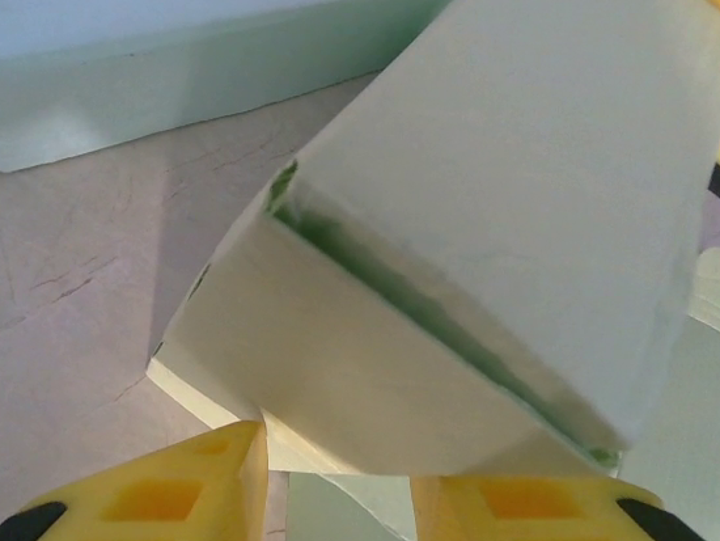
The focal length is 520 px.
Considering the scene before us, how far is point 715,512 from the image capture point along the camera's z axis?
19.8 centimetres

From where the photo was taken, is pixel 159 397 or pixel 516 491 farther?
pixel 159 397

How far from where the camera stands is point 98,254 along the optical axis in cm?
12.5

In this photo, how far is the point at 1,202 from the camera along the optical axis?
0.386 feet

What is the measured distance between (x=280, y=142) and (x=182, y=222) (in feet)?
0.139

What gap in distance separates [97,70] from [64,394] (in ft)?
0.233

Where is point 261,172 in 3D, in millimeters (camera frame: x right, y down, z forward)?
(-30, -30, 153)

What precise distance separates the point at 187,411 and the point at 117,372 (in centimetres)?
1.9

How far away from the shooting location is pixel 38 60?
91mm

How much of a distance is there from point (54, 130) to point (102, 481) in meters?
0.079

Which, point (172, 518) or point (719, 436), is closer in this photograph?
point (172, 518)

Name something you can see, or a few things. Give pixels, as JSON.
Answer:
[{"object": "raised box wall", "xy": [525, 176]}]

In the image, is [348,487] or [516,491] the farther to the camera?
[348,487]

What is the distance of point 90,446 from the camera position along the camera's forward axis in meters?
0.112

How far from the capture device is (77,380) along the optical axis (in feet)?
0.376

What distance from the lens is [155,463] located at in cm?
7.3

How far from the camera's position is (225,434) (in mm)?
83

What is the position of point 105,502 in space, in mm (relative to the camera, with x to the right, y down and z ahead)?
(-32, 29, 63)
